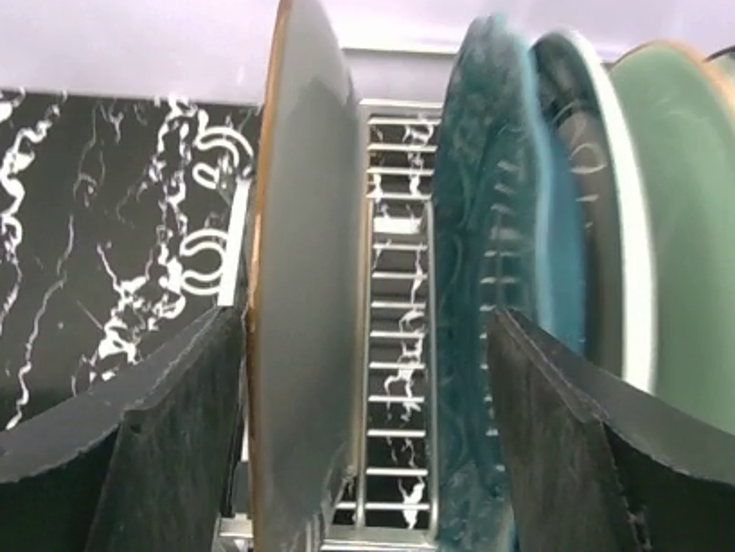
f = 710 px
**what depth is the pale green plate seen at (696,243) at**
Maybe 198 millimetres.

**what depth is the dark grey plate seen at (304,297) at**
Maybe 170 millimetres.

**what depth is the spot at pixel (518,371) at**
Maybe 121 millimetres.

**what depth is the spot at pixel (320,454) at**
Maybe 192 millimetres.

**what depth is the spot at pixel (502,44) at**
Maybe 207 millimetres.

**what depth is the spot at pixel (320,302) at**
Maybe 181 millimetres.

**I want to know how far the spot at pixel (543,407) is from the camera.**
Its depth is about 104 millimetres.

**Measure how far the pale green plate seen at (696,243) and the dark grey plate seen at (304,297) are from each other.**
Roughly 113 millimetres.

